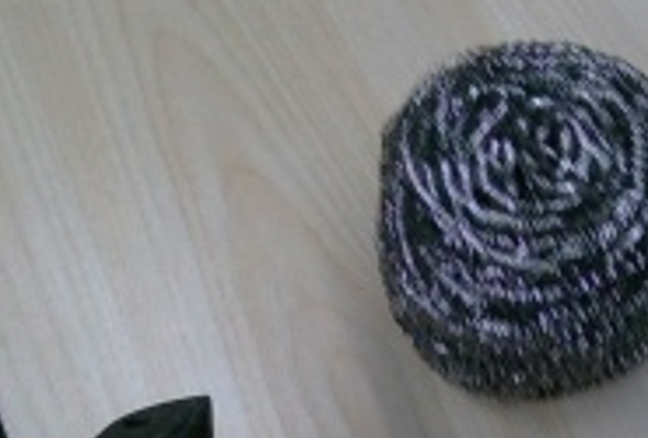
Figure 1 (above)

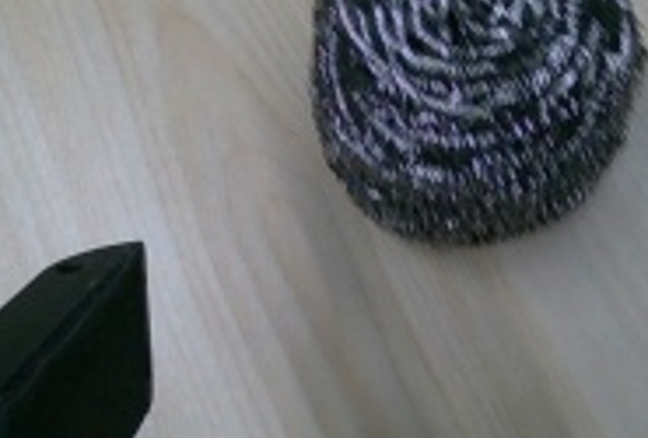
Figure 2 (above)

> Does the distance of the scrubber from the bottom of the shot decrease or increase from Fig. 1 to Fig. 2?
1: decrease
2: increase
2
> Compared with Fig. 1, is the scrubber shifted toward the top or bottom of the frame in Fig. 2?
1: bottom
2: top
2
